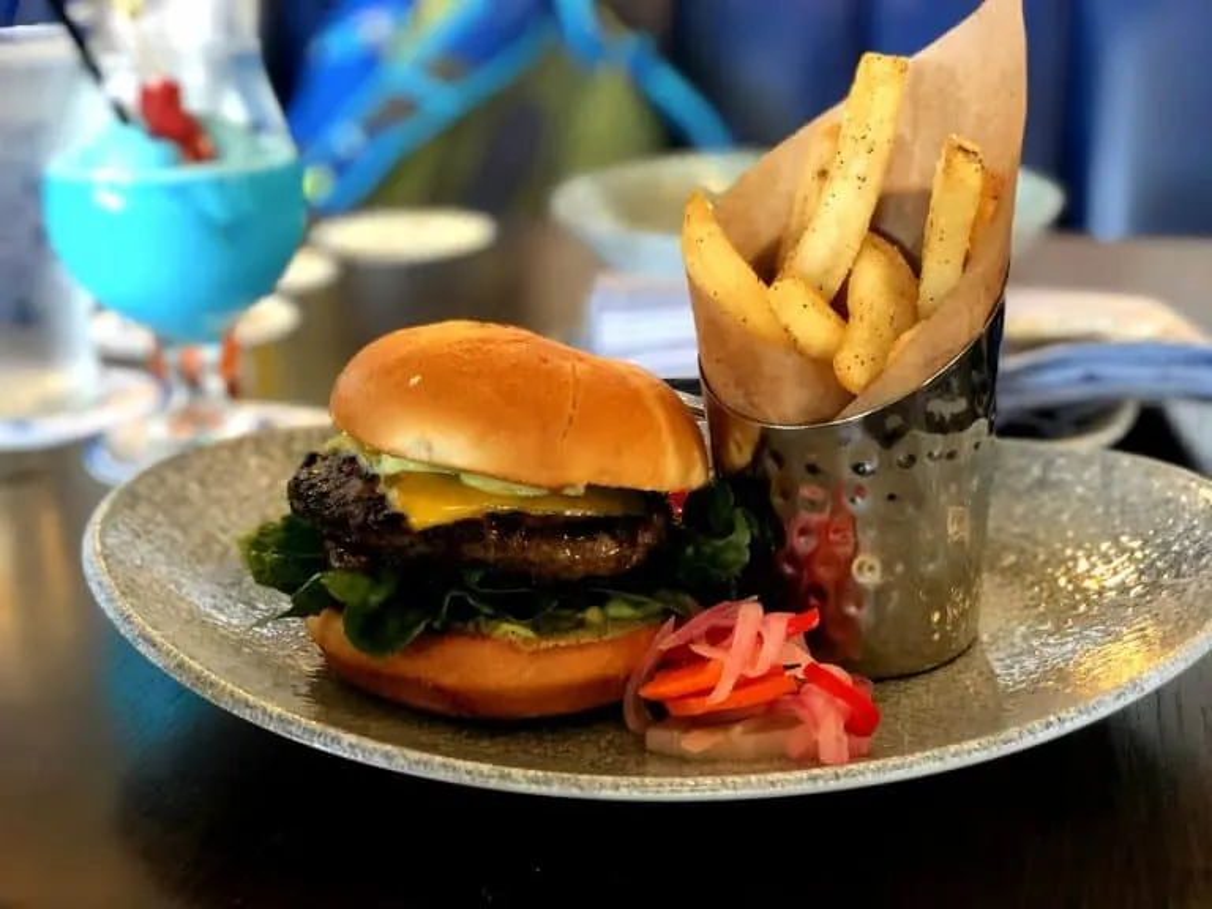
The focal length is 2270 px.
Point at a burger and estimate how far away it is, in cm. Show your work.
Position in the image: (496, 524)
Endpoints: (240, 548), (742, 515)
Size in the image = sqrt((742 - 240)**2 + (548 - 515)**2) = 503 px
True size ~ 13.9 cm
Depth = focal length * true size / size in the image = 2270 * 13.9 / 503 = 62.7 cm
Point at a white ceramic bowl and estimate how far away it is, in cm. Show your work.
Position in the image: (663, 188)
Endpoints: (549, 207), (1061, 202)
Size in the image = sqrt((1061 - 549)**2 + (207 - 202)**2) = 512 px
True size ~ 24.2 cm
Depth = focal length * true size / size in the image = 2270 * 24.2 / 512 = 107.3 cm
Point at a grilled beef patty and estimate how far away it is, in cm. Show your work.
Position in the image: (464, 540)
Endpoints: (291, 505), (647, 556)
Size in the image = sqrt((647 - 291)**2 + (556 - 505)**2) = 360 px
True size ~ 10.0 cm
Depth = focal length * true size / size in the image = 2270 * 10.0 / 360 = 63.1 cm
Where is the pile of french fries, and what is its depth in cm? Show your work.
Position in the image: (843, 246)
Endpoints: (761, 338), (950, 136)
Size in the image = sqrt((950 - 761)**2 + (338 - 136)**2) = 277 px
True size ~ 7.7 cm
Depth = focal length * true size / size in the image = 2270 * 7.7 / 277 = 63.1 cm
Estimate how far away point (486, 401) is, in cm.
61.8
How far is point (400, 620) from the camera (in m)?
0.621
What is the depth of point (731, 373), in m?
0.650
